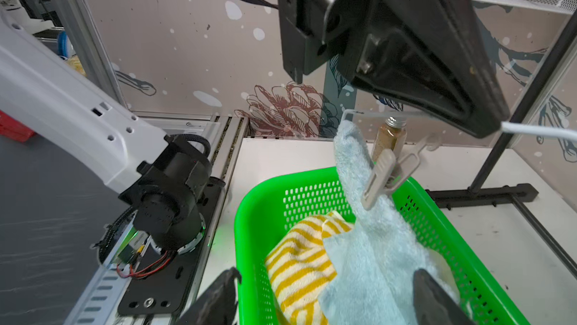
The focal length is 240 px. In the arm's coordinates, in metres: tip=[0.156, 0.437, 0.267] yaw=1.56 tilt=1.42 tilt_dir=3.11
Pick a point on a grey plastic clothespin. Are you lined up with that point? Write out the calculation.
Grey plastic clothespin: pixel (387, 173)
Spot straight below the gripper: below the image
Offset right in the image ≈ 0.050 m
Offset up in the image ≈ 0.092 m
Image right, in the arm's axes = (cos(yaw), sin(yaw)) = (cos(1.56), sin(1.56)) = (0.011, 1.000)
Image up, in the arm's axes = (-sin(yaw), cos(yaw)) = (-1.000, 0.011)
Move = offset right * image right + offset up * image up = 0.050 * (0.011, 1.000) + 0.092 * (-1.000, 0.011) = (-0.091, 0.051) m
New position = tip + move = (0.156, 0.437) + (-0.091, 0.051) = (0.065, 0.488) m
Distance to move = sqrt((-0.091)^2 + 0.051^2) = 0.104 m
Lined up (within 0.02 m)? 0.104 >= 0.02, so no
